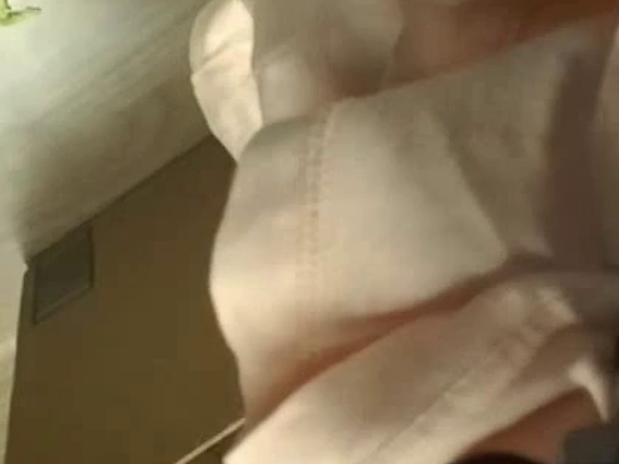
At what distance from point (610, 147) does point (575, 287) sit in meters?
0.021

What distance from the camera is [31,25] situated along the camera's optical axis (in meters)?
0.597

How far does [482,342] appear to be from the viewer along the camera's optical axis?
0.152 m

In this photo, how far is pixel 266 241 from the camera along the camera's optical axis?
0.174 m

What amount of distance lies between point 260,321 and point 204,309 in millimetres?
318

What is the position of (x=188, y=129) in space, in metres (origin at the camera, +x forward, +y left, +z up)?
(0.635, 0.066, 0.058)

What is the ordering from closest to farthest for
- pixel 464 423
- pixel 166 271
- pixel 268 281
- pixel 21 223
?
pixel 464 423 < pixel 268 281 < pixel 166 271 < pixel 21 223

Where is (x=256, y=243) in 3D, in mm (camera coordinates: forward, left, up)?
(175, 8, -2)

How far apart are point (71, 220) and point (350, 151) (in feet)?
1.628

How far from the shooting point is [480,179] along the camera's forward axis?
16.3cm

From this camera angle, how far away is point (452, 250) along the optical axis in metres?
0.163

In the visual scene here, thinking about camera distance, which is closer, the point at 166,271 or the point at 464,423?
the point at 464,423

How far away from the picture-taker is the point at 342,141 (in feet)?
0.564

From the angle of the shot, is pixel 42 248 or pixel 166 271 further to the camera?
pixel 42 248

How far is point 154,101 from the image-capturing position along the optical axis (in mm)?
625

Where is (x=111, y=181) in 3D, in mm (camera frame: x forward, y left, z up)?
(642, 109, 28)

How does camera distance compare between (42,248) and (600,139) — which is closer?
(600,139)

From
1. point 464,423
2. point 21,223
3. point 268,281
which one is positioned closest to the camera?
point 464,423

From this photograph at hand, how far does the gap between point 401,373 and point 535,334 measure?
0.020 meters

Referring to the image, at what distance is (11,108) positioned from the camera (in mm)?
614

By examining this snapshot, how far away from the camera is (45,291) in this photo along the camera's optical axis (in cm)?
60.5
